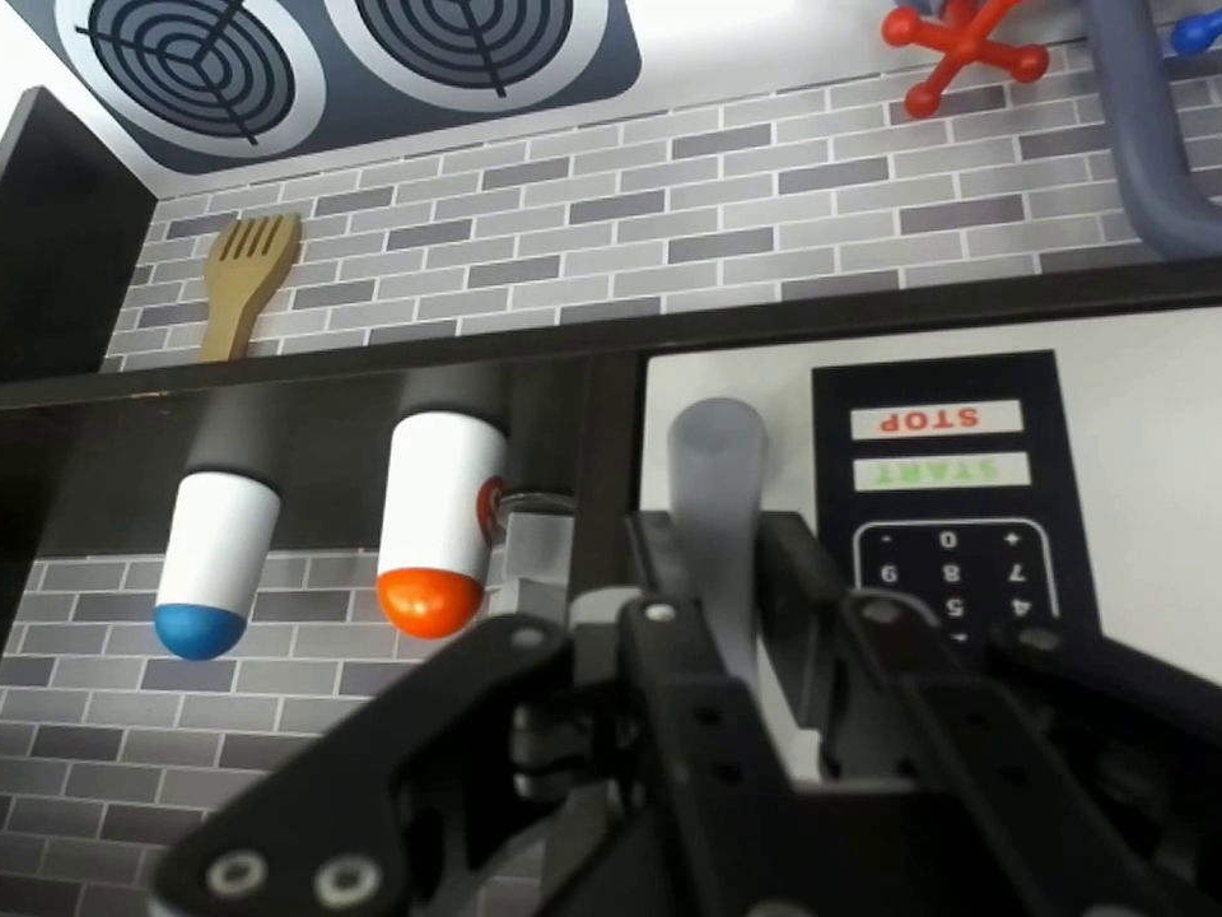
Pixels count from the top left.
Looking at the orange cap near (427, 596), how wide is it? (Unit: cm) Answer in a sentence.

It measures about 2.5 centimeters.

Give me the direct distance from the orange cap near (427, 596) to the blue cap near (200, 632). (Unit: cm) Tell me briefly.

Straight line: 9.6 centimeters.

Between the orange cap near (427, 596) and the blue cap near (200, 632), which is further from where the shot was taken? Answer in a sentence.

It's the blue cap.

